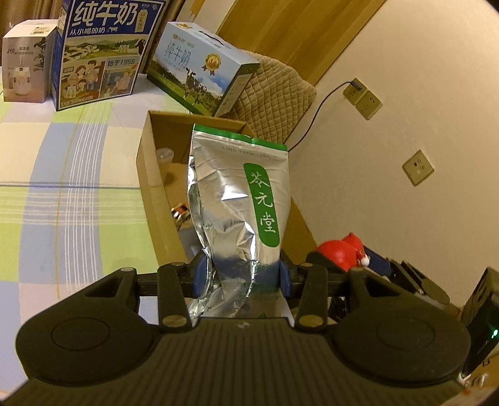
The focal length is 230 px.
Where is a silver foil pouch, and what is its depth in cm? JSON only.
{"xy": [238, 176], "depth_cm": 14.3}
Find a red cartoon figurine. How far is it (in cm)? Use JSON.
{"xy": [347, 253], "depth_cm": 20.0}
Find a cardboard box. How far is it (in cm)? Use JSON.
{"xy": [198, 68], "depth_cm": 53.9}
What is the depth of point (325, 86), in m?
0.868
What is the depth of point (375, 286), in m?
0.079
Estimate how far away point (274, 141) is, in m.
1.012
